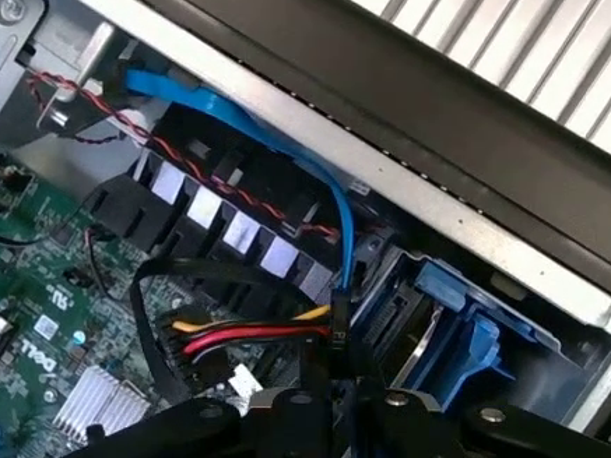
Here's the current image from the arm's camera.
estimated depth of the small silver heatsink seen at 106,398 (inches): 13.1
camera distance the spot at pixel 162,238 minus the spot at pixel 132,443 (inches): 6.6
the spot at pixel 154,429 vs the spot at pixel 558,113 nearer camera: spot at pixel 154,429
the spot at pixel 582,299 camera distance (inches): 6.5
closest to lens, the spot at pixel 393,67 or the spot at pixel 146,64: spot at pixel 393,67
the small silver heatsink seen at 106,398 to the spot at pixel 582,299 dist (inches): 10.8
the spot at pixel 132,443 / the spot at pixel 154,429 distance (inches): 0.2
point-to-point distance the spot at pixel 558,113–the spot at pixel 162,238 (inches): 9.5
